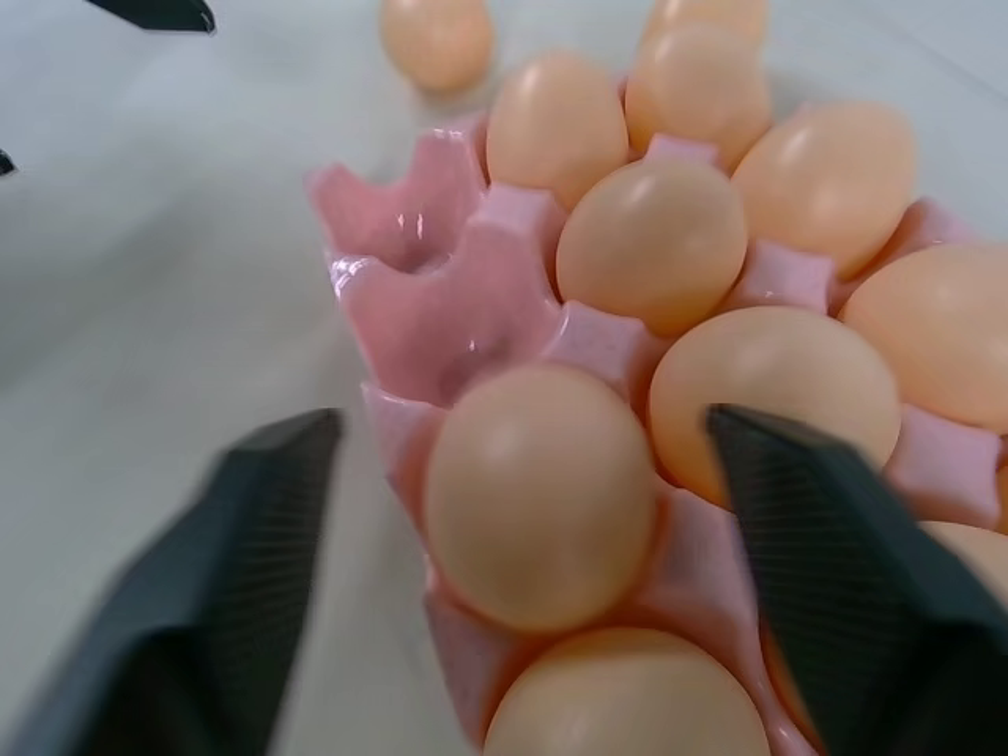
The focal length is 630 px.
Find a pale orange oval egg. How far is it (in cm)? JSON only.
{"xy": [789, 363], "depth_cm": 10.5}
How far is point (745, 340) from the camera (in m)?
0.11
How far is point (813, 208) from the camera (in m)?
0.14
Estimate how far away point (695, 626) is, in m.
0.10
